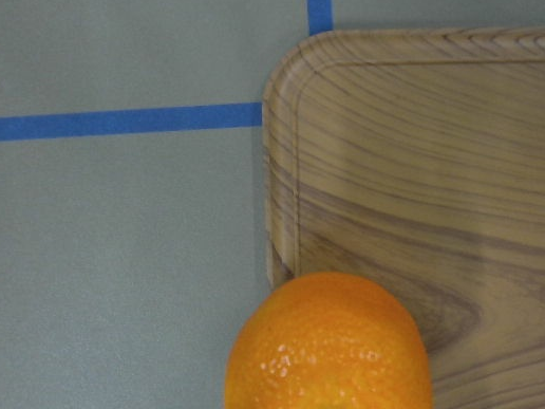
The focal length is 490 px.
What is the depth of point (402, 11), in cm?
19.8
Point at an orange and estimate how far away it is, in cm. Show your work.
Location: (332, 342)
Edge pixels: (236, 340), (420, 340)
Apparent span = 420 - 236 = 184 px
True span ≈ 6.0 cm
Distance from the camera = focal length × true span / apparent span = 490 × 6.0 / 184 = 16.0 cm
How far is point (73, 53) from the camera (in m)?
0.201
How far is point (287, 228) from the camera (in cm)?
19.5
